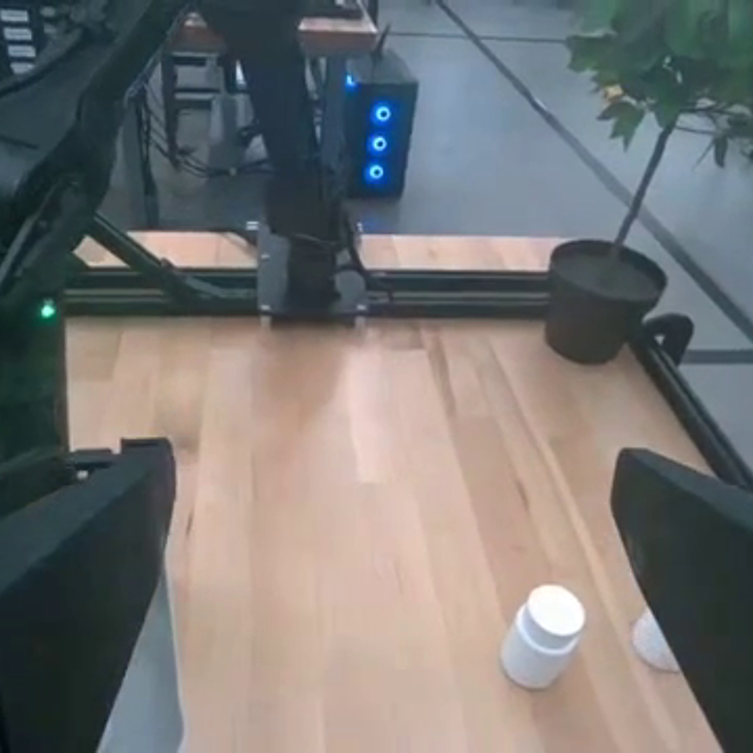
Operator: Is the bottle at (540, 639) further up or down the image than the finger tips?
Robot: Down
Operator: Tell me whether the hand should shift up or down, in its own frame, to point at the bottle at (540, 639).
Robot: Down
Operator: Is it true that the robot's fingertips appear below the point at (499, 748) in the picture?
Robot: No
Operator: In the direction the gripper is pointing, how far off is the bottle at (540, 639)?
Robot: 25.0 cm
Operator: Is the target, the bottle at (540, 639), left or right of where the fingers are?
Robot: Right
